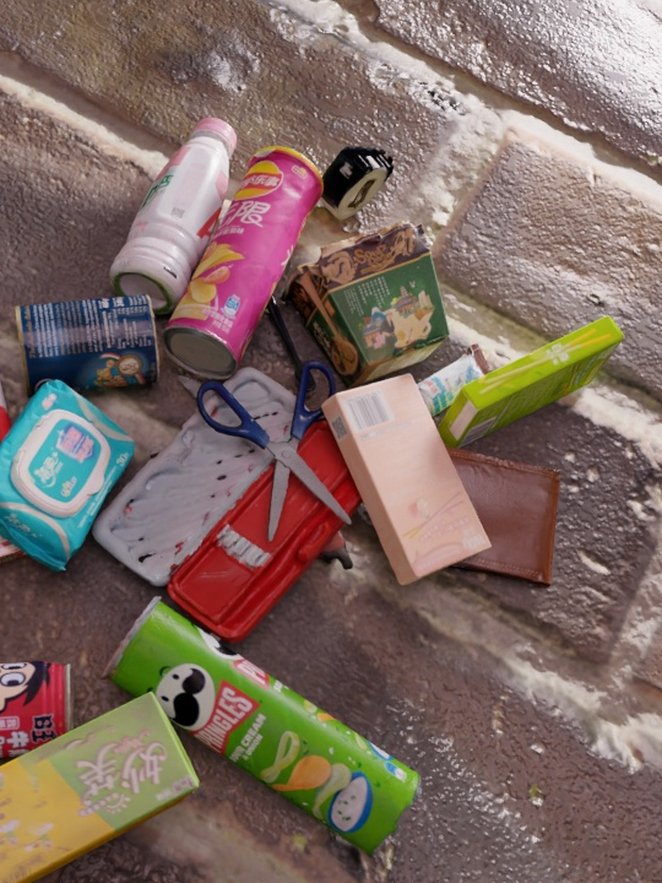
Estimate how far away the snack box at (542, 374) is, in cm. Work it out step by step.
Edges: (438, 428), (623, 337)
Real size ≈ 17.6 cm
Apparent size = √((623 − 438)² + (428 − 337)²) = 206 px
Focal length ≈ 1120 px
Distance = focal length × real size / apparent size = 1120 × 17.6 / 206 = 95.7 cm
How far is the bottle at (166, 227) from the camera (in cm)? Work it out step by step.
Edges: (223, 120), (137, 295)
Real size ≈ 17.4 cm
Apparent size = √((223 − 137)² + (295 − 120)²) = 195 px
Distance = focal length × real size / apparent size = 1120 × 17.4 / 195 = 99.9 cm
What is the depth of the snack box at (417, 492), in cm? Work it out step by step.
Edges: (367, 384), (447, 567)
Real size ≈ 15.8 cm
Apparent size = √((447 − 367)² + (567 − 384)²) = 200 px
Distance = focal length × real size / apparent size = 1120 × 15.8 / 200 = 88.5 cm
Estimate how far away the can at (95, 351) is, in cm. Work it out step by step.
Edges: (22, 351), (157, 339)
Real size ≈ 11.1 cm
Apparent size = √((157 − 22)² + (351 − 339)²) = 136 px
Distance = focal length × real size / apparent size = 1120 × 11.1 / 136 = 91.4 cm
